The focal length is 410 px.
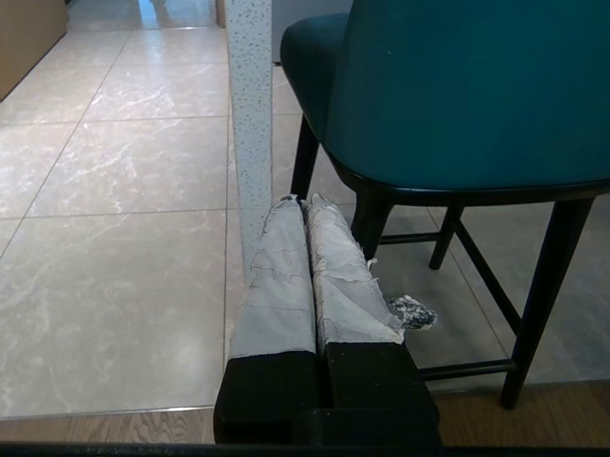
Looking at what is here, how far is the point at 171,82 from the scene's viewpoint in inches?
73.59

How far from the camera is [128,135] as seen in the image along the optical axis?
151.4 cm

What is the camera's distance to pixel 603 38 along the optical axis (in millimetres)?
310

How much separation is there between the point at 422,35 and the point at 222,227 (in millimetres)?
928

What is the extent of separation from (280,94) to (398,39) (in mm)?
1582

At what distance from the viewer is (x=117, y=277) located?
1004 mm

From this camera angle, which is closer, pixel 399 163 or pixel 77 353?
pixel 399 163

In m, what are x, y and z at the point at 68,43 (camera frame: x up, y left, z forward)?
(1.056, 1.345, 2.216)

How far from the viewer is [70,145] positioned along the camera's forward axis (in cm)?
145.1

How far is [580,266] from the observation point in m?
1.144

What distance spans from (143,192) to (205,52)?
1.179 metres

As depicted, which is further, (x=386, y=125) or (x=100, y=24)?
(x=100, y=24)

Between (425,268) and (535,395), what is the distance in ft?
1.203

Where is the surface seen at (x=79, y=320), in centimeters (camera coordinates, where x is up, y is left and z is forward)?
(-21.3, 52.2, 90.1)

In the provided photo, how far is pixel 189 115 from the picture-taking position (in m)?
1.643

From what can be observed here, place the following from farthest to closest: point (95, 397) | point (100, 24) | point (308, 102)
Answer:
point (100, 24), point (95, 397), point (308, 102)

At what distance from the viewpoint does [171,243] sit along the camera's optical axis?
1.106 metres
